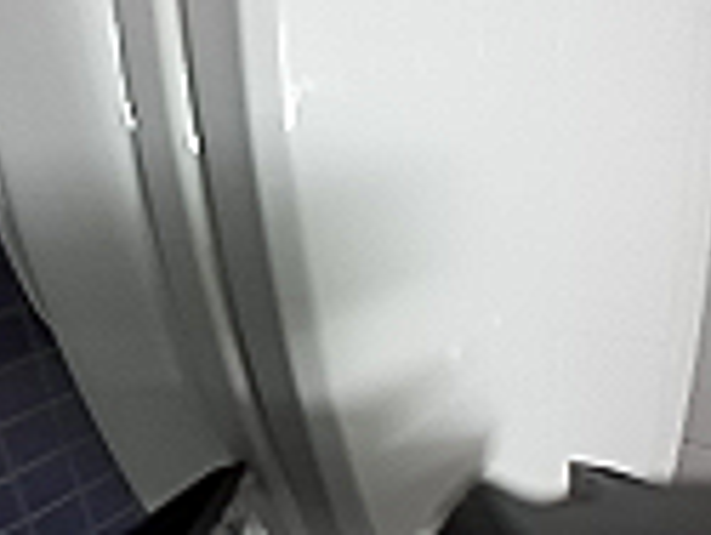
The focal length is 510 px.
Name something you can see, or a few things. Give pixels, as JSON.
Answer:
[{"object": "lid", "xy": [503, 241]}]

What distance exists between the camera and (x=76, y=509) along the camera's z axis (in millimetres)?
504

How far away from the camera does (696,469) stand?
422 mm

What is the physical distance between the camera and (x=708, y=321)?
396 millimetres

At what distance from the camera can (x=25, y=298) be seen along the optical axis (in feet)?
1.509

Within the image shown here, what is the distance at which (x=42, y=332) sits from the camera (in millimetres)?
473
